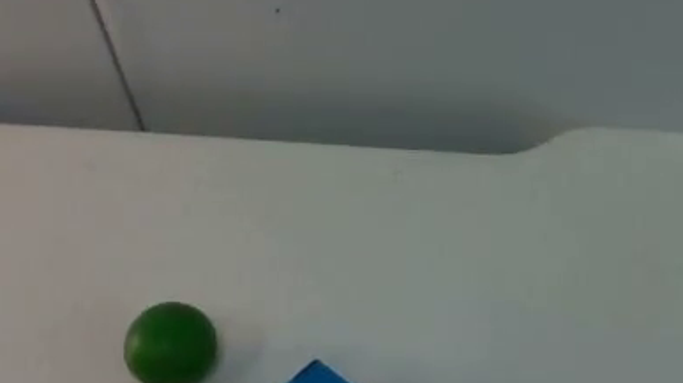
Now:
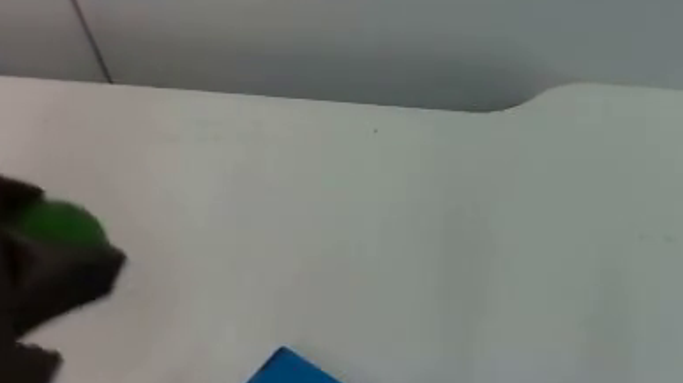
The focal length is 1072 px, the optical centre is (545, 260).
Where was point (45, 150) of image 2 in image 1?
[81, 193]
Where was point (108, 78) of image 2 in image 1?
[142, 130]
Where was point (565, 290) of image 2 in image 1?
[578, 318]
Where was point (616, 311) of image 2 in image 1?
[627, 337]
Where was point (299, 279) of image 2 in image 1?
[321, 309]
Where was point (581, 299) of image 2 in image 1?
[593, 326]
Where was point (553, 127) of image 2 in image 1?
[565, 169]
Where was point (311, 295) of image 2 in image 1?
[333, 324]
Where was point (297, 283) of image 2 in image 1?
[319, 312]
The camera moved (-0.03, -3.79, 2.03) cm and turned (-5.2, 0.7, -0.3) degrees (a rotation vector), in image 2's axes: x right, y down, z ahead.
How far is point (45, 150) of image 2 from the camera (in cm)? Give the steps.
Match in image 1: (81, 193)
Lens distortion: small
With the camera's turn undone = (81, 193) rotated by (5.2, -0.7, 0.3) degrees = (61, 91)
Shift in y = 91 - 150 = -59 px
Pixels from centre = 91 - 260 = -169 px
Depth = (focal length * move down - pixels from centre * move ahead) / shift = (1072 * (-3.79) - (-169) * 2.03) / (-59) = (-4062.88 - (-343.07)) / (-59) = -3719.81 / (-59) = 63.0 cm
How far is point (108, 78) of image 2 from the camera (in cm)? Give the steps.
Match in image 1: (142, 130)
Lens distortion: small
With the camera's turn undone = (142, 130) rotated by (5.2, -0.7, 0.3) degrees = (122, 27)
Shift in y = 27 - 78 = -51 px
Pixels from centre = 27 - 260 = -233 px
Depth = (focal length * move down - pixels from centre * move ahead) / shift = (1072 * (-3.79) - (-233) * 2.03) / (-51) = (-4062.88 - (-472.99)) / (-51) = -3589.89 / (-51) = 70.4 cm
